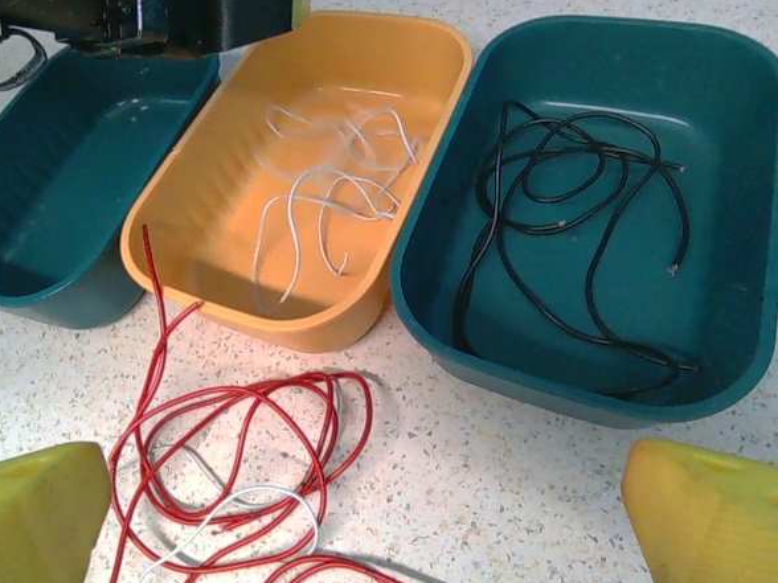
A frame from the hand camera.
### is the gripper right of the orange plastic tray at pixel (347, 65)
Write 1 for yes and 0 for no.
1

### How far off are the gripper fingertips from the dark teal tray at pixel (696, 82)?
Close to 34.1cm.

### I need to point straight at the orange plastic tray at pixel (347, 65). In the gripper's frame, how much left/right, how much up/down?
Move the gripper 1.0cm to the left and 4.2cm up.

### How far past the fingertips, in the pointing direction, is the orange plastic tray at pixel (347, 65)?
36.5cm or so.

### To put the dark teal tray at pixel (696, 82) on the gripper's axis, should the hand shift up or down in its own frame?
To aim directly at the dark teal tray at pixel (696, 82), the end effector must shift, in its own frame, up.

